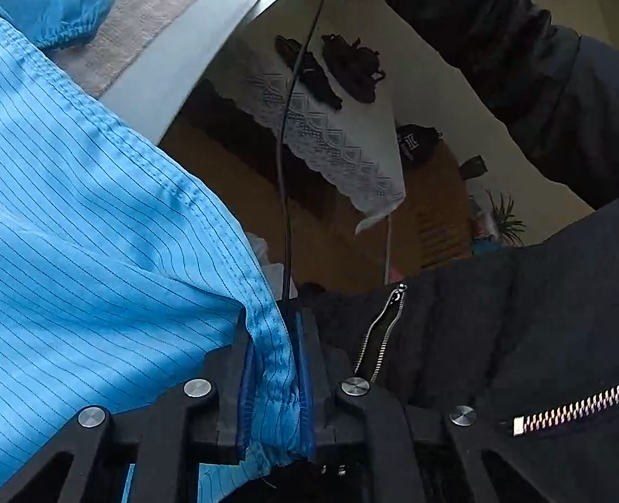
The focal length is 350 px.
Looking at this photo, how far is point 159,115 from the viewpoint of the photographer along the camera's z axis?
25.4cm

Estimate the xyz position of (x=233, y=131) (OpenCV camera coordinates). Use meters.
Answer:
(-0.192, -0.307, 0.843)

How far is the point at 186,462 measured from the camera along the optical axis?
5.1cm

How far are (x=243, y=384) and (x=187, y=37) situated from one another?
1.170 ft

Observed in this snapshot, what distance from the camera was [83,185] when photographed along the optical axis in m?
0.119

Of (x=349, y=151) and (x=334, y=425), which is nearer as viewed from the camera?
(x=334, y=425)

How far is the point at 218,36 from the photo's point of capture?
340 mm

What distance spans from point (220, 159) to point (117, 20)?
608 millimetres

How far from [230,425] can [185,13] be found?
405 millimetres

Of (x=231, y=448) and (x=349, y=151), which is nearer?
(x=231, y=448)

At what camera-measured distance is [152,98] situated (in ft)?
0.825

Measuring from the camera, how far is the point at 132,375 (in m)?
0.098

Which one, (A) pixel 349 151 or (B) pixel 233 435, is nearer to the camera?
(B) pixel 233 435

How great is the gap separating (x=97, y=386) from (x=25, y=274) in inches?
1.93

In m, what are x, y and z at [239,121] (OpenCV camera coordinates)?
(-0.172, -0.323, 0.817)

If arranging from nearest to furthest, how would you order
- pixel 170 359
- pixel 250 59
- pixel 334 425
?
pixel 334 425, pixel 170 359, pixel 250 59

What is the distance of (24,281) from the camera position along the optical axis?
3.74 inches

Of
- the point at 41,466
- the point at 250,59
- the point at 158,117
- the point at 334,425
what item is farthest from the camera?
the point at 250,59

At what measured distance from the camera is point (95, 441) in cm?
5.0

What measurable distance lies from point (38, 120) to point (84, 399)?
12.5cm

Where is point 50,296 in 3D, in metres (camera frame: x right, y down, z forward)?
(-0.091, 0.018, 0.099)

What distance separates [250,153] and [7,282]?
0.851 metres

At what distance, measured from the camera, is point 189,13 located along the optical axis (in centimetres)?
31.4
